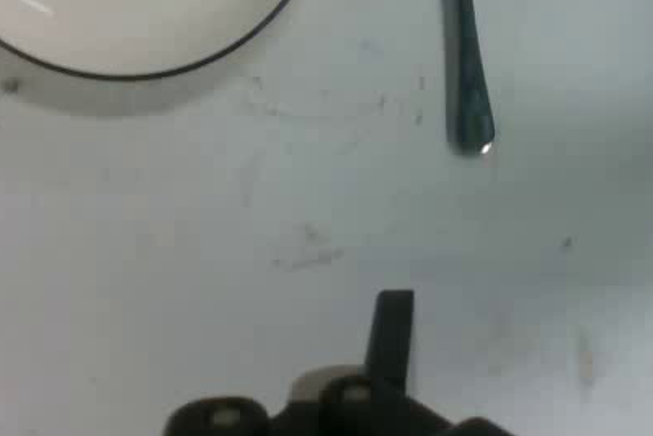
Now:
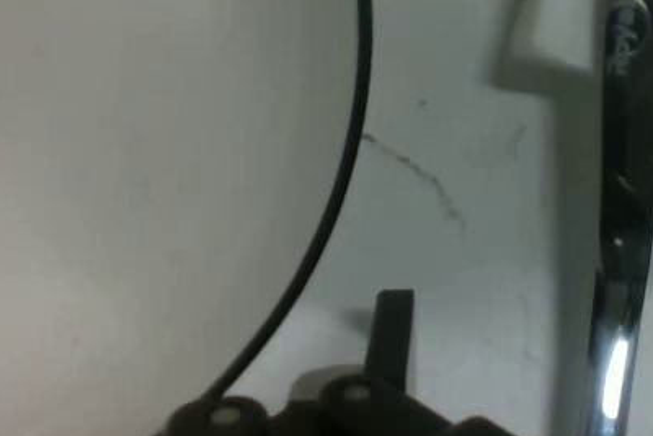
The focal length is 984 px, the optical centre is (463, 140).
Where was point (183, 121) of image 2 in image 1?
out of view
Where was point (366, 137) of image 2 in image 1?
out of view
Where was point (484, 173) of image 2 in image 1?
out of view
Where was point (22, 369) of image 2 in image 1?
[211, 11]
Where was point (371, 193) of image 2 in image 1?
out of view
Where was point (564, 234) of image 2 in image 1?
out of view
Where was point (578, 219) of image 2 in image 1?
out of view
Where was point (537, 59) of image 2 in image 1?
out of view
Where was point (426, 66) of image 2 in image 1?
out of view
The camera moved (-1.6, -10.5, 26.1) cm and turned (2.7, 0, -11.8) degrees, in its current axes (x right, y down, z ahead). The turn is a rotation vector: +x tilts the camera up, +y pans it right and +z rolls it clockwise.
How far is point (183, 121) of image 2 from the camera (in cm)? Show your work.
Match in image 1: out of view, so can't triangulate
Estimated depth ≈ 19.9 cm
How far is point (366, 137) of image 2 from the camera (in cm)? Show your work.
Match in image 1: out of view, so can't triangulate
Estimated depth ≈ 20.6 cm
